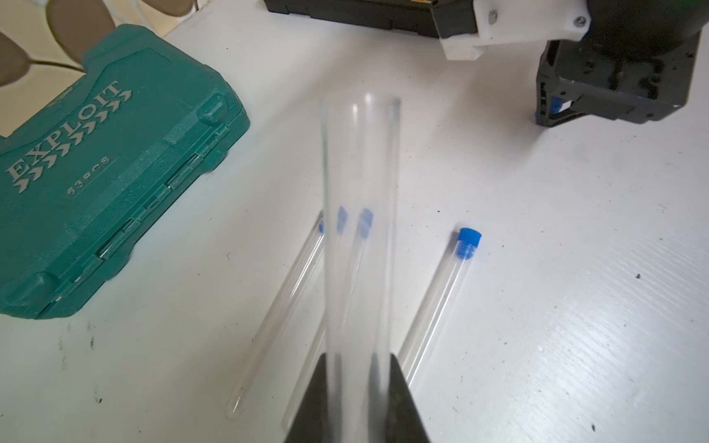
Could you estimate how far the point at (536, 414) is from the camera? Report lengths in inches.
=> roughly 7.0 in
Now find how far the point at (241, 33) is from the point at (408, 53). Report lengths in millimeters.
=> roughly 218 mm
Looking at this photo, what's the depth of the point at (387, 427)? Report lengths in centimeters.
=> roughly 6.4 cm
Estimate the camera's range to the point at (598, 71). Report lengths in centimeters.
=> roughly 15.9 cm
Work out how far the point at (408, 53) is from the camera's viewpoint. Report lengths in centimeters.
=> roughly 30.0 cm
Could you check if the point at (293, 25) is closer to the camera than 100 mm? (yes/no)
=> no
